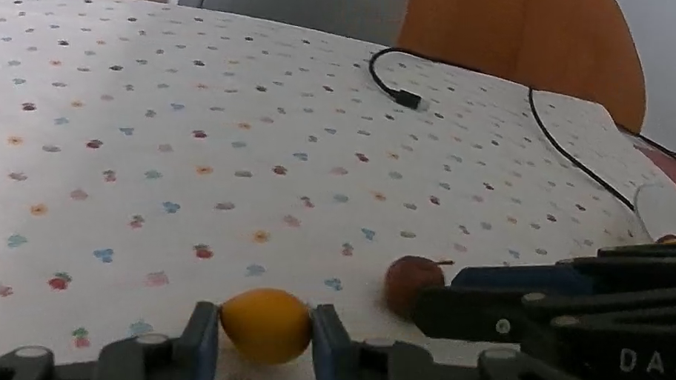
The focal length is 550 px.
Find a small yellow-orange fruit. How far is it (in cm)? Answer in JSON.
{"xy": [266, 324], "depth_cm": 15.2}
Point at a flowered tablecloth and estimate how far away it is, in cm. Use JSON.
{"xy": [127, 167], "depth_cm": 24.1}
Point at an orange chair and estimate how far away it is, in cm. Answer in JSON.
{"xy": [519, 18], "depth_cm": 72.9}
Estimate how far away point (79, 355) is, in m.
0.157
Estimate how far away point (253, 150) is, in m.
0.281
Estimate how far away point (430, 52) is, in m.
0.644
